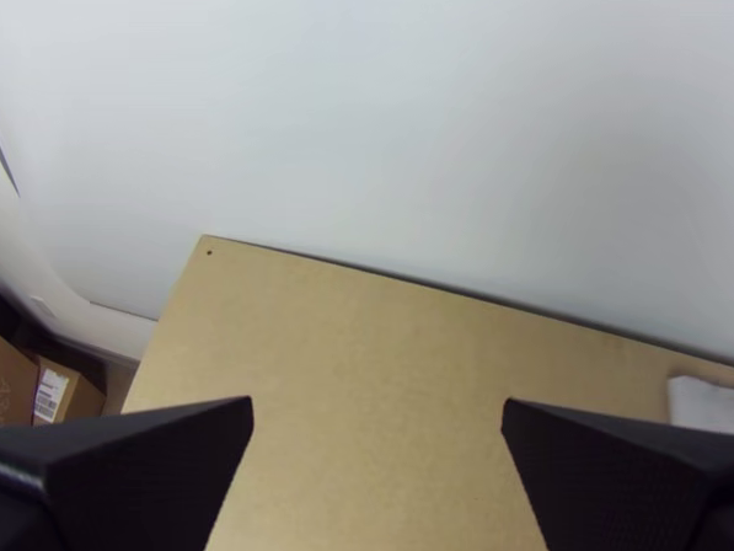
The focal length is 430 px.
Input: how far away is the spot at pixel (x=375, y=68) from the camera in this shot
Output: Roughly 33.3cm
Input: Measure the straight-line distance from the spot at pixel (x=171, y=80) to the spot at pixel (x=394, y=407).
Output: Roughly 42.0cm
Input: Is the spot at pixel (x=203, y=502) more than 3cm from where the picture was taken? True or false?
Output: True
Input: Depth reading at the spot at pixel (x=171, y=80)?
Output: Roughly 36.4cm
Input: The spot at pixel (x=665, y=260) nearer to the lens than the spot at pixel (x=600, y=15)? True or false?
Output: False
Input: Tell me how far into the scene the spot at pixel (x=394, y=407) sits, measured from the camera.
Output: Roughly 45.1cm
Input: Camera distance of the spot at pixel (x=176, y=497)?
Output: Roughly 6.5cm
